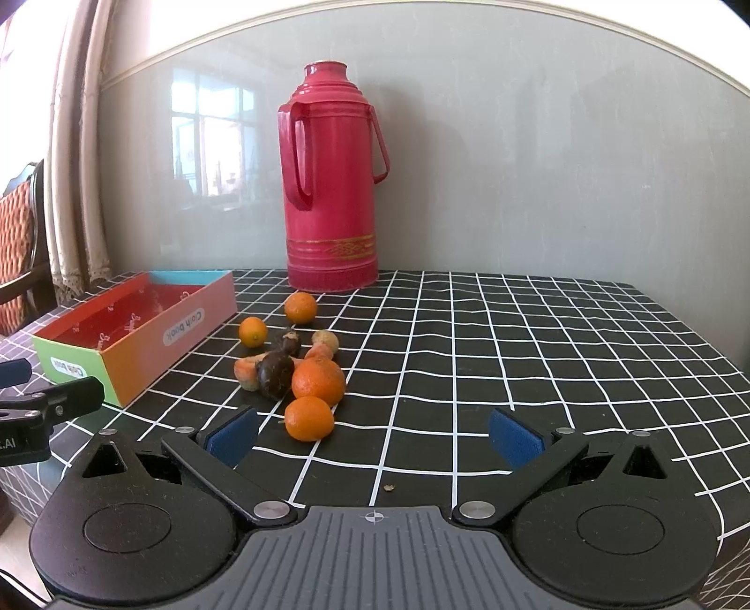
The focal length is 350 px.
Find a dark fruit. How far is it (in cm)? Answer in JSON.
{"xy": [274, 369], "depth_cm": 26.4}
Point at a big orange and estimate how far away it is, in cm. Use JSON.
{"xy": [318, 377], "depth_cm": 25.3}
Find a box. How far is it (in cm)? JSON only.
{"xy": [136, 308], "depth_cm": 43.6}
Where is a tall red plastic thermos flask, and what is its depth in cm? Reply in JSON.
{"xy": [326, 124], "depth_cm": 42.5}
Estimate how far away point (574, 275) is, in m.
0.578
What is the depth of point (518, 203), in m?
0.555
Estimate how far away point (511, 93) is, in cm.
48.2
